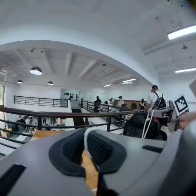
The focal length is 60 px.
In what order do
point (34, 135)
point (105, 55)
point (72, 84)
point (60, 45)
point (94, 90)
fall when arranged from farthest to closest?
1. point (94, 90)
2. point (72, 84)
3. point (105, 55)
4. point (60, 45)
5. point (34, 135)

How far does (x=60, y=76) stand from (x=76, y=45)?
5589 millimetres

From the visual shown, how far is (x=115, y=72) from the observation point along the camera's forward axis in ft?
15.683

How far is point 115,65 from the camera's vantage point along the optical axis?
155.6cm

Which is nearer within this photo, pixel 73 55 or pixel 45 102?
pixel 73 55

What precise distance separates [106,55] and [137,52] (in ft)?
6.263

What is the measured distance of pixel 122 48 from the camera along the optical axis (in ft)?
5.147

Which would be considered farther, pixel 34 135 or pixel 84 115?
pixel 84 115

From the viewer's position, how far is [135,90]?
5342mm

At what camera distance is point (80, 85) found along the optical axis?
6.404 m

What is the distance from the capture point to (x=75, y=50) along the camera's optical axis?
0.981 m

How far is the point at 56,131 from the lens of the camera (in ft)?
2.197

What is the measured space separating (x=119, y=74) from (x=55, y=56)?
4.880 metres

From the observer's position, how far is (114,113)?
1352 millimetres

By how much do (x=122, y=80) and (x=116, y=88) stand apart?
1.216 metres

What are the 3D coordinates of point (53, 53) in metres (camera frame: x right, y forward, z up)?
(-2.376, 2.606, 2.583)

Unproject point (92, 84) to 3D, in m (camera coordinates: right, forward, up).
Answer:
(-0.574, 7.085, 1.556)

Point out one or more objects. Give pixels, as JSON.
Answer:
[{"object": "white cord", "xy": [85, 135]}]
